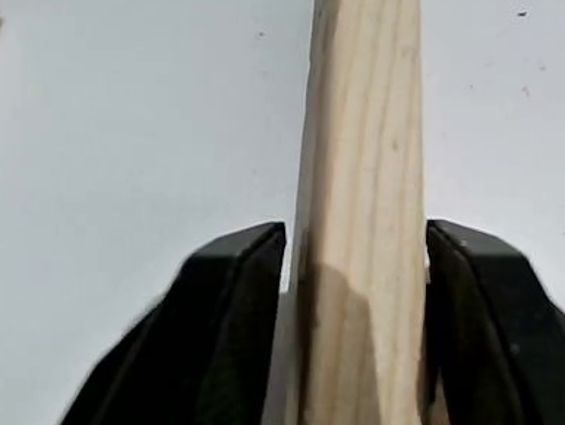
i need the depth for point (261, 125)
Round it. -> The camera is 5in from point (261, 125).
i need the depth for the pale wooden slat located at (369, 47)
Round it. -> The camera is 4in from the pale wooden slat located at (369, 47).
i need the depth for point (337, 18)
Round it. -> The camera is 4in from point (337, 18).
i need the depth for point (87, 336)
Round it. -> The camera is 4in from point (87, 336).
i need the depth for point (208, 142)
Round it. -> The camera is 5in from point (208, 142).
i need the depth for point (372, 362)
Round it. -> The camera is 3in from point (372, 362).
